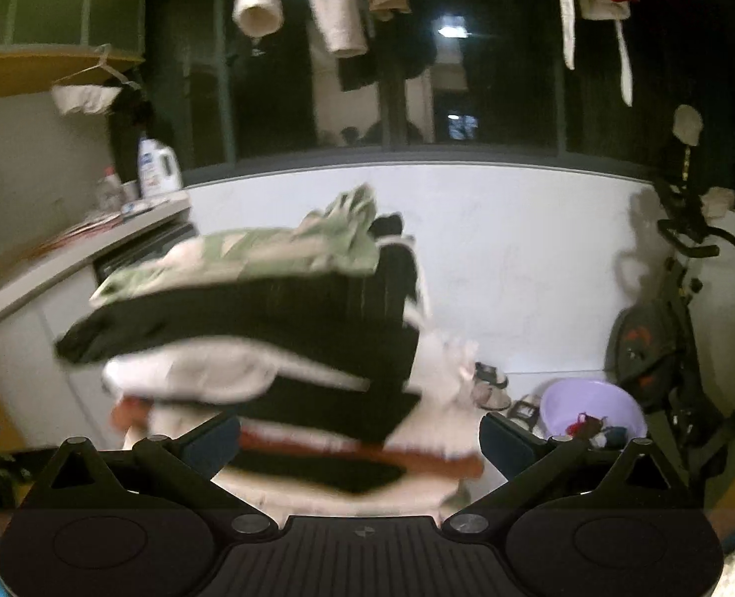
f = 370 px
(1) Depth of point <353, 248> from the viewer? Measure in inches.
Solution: 10.6 inches.
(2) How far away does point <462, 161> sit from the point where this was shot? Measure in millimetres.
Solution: 1339 millimetres.
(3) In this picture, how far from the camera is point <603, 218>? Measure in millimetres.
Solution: 1302 millimetres.
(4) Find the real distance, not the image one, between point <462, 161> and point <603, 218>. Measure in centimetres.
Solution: 64.3 centimetres.
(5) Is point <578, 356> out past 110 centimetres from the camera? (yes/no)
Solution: Yes.
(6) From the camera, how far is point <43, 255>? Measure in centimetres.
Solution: 81.2 centimetres.
